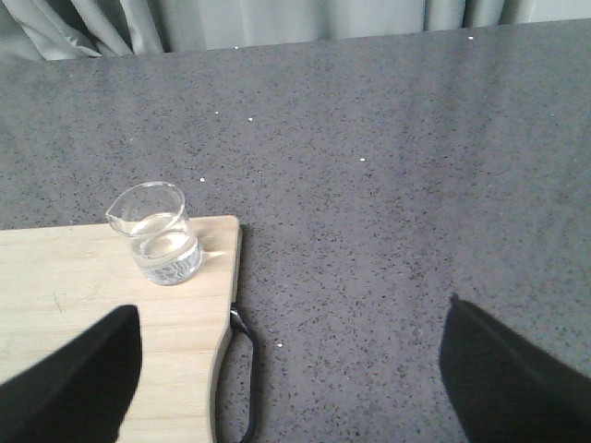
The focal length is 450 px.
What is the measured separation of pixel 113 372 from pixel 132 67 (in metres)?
0.571

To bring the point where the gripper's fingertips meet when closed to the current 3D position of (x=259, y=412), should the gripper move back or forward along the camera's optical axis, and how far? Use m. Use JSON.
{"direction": "forward", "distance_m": 0.160}

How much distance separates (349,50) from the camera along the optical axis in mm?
577

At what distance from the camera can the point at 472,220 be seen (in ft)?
1.205

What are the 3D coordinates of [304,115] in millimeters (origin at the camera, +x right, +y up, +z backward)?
(6, 103, -488)

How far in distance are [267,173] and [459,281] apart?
0.648 feet

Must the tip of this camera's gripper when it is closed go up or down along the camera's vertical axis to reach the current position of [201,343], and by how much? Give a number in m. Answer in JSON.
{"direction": "down", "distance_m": 0.053}

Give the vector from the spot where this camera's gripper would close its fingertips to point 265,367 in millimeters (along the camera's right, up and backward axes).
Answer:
(-22, -70, -178)

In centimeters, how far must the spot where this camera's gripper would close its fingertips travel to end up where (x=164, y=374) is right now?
19.4

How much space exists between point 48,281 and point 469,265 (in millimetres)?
312

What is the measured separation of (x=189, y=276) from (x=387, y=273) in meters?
0.145

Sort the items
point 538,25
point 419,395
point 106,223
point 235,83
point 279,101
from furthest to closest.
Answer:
point 538,25, point 235,83, point 279,101, point 106,223, point 419,395

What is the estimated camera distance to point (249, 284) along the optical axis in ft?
1.121

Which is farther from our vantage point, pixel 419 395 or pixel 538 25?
pixel 538 25

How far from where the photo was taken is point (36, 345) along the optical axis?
0.987 ft

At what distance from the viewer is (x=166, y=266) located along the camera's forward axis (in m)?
0.306

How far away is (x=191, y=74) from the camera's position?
56.9 centimetres

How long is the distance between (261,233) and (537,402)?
1.016 feet

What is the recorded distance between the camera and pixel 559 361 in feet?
0.283

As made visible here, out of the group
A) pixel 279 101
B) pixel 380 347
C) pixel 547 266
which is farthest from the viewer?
pixel 279 101

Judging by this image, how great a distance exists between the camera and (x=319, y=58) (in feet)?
1.872

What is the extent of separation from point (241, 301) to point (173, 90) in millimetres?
318

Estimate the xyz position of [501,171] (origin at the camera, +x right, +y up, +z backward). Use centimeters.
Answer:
(18.0, 3.6, -40.3)

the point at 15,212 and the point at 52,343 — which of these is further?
the point at 15,212

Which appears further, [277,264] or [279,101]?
[279,101]

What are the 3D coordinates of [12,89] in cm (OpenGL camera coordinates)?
(-36.2, 15.5, -57.7)

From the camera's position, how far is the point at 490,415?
93mm
